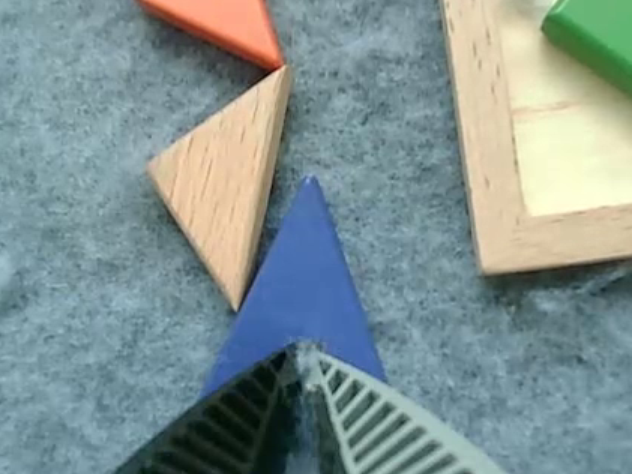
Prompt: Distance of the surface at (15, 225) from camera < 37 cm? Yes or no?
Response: Yes.

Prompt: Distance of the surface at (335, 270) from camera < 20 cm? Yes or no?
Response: Yes.

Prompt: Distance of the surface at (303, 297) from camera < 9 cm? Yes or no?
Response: No.

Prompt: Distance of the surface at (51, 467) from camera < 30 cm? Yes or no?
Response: Yes.

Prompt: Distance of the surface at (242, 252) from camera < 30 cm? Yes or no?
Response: Yes.

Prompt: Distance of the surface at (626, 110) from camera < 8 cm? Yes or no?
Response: No.

